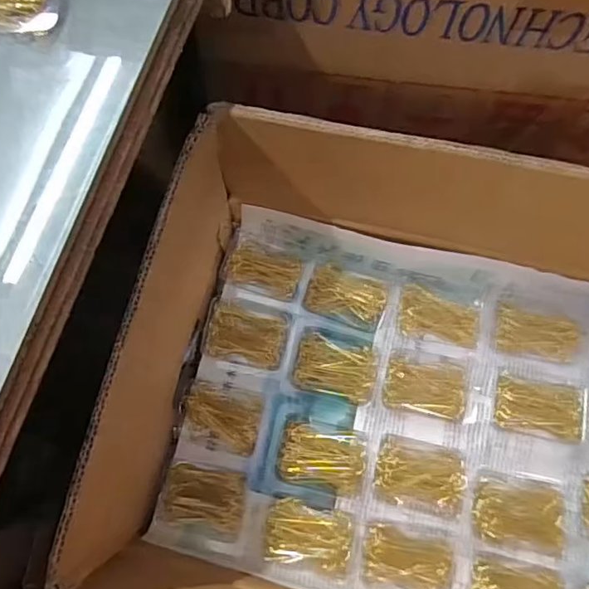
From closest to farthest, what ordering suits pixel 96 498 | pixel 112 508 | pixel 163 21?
pixel 163 21 → pixel 96 498 → pixel 112 508

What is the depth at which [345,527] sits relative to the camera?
1.532ft

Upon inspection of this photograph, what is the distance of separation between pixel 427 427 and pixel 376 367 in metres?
0.072

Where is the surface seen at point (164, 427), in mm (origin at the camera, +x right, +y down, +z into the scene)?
(-114, 116, 466)

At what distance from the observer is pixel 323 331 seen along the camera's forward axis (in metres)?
0.519

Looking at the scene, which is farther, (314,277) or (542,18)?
(314,277)

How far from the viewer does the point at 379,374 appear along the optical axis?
0.507m

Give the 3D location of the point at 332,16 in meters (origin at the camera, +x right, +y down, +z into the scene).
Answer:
(0.027, -0.204, 0.393)

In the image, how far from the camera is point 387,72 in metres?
0.441

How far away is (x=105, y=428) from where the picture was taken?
1.037 ft

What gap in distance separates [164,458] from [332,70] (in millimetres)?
368

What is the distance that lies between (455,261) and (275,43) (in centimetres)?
25.8

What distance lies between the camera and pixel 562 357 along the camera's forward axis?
0.514 meters

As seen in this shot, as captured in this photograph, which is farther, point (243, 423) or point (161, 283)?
point (243, 423)

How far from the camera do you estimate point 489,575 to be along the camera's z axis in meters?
0.464

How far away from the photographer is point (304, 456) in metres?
0.483

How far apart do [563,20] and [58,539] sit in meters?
0.454

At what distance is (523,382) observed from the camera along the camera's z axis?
50.6 centimetres

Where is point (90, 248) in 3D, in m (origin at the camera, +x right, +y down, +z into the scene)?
(-0.106, -0.024, 0.273)

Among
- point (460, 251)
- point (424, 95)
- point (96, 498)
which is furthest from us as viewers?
point (460, 251)

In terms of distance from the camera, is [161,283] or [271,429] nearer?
[161,283]

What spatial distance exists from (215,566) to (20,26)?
419mm

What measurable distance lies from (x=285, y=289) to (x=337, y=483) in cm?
18.2
